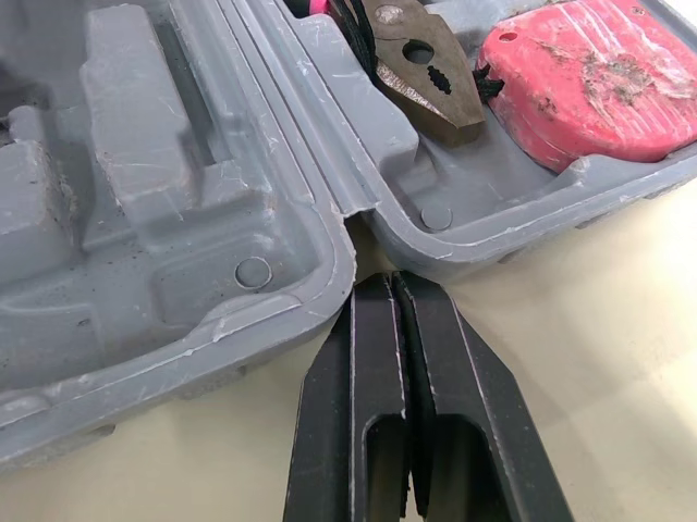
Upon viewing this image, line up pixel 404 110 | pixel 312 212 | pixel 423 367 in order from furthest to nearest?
pixel 404 110 > pixel 312 212 > pixel 423 367

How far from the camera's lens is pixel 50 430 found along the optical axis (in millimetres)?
65

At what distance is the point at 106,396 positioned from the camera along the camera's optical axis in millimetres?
68

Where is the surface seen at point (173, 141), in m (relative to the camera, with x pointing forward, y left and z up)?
(0.097, 0.040, 0.026)

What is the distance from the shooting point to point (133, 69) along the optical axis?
105 mm

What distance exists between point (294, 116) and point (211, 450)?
0.248ft

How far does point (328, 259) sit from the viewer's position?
8.2 cm

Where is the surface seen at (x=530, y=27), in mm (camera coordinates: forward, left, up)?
(120, -52, 65)

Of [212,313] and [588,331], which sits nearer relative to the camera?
[212,313]

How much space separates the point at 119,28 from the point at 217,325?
3.45 inches

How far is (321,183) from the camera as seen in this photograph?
9.2cm

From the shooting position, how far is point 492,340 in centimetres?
10.1

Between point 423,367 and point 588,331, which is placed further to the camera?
point 588,331

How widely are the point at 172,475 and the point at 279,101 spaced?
8.4 cm

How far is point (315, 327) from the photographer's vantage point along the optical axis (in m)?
0.077

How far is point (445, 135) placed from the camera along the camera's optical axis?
0.352ft

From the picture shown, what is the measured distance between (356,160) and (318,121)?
1.5 cm

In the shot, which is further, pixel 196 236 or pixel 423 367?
pixel 196 236

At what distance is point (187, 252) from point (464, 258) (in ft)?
0.195

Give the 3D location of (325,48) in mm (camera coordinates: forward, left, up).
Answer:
(113, 6, 56)

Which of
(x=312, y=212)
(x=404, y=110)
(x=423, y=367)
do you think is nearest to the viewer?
(x=423, y=367)

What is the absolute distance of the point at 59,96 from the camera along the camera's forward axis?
109 millimetres

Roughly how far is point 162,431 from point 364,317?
4.7 centimetres
